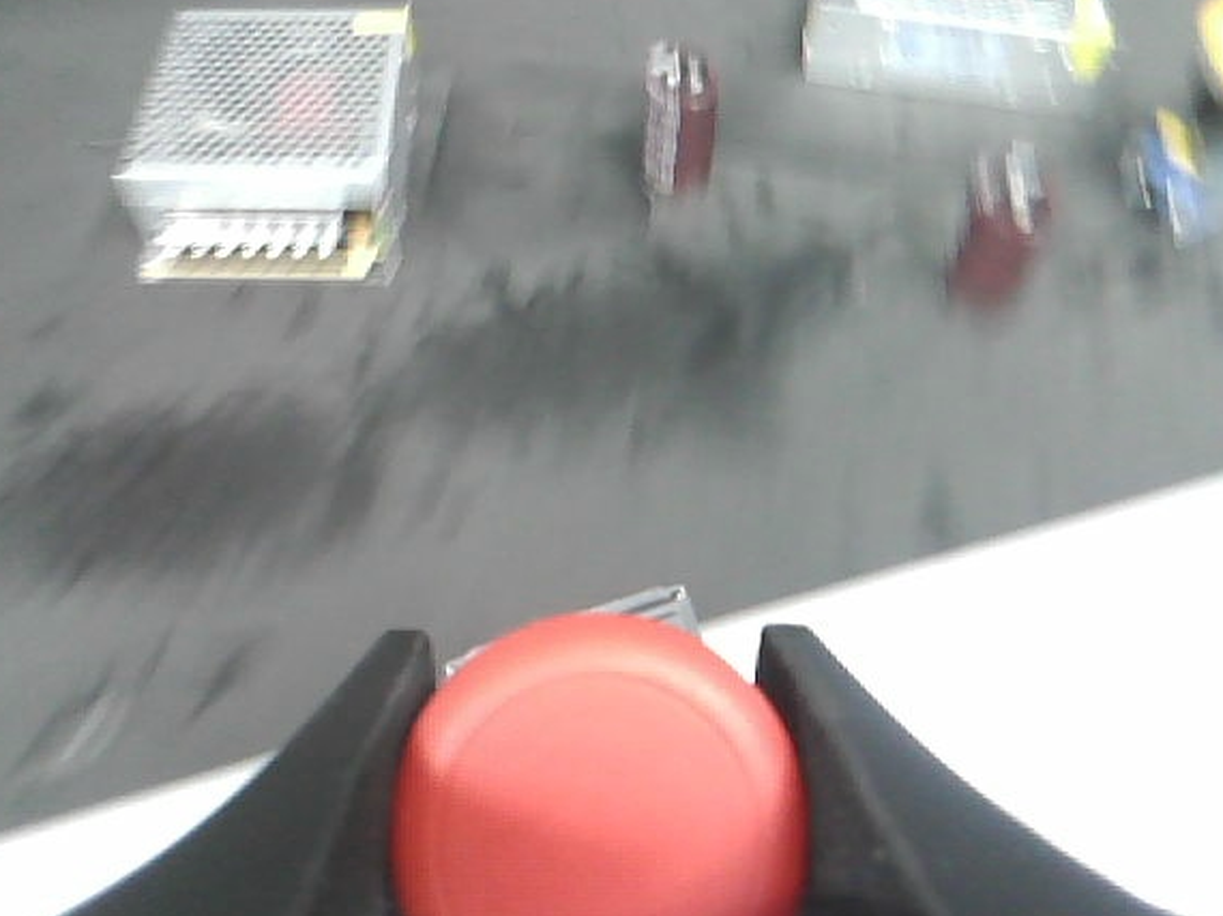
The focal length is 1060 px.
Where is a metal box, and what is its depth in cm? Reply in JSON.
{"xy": [1015, 37], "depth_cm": 46.7}
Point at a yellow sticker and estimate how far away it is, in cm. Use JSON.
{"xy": [372, 22], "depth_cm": 46.1}
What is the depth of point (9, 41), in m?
0.526
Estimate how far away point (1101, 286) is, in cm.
41.7
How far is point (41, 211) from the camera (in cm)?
45.0
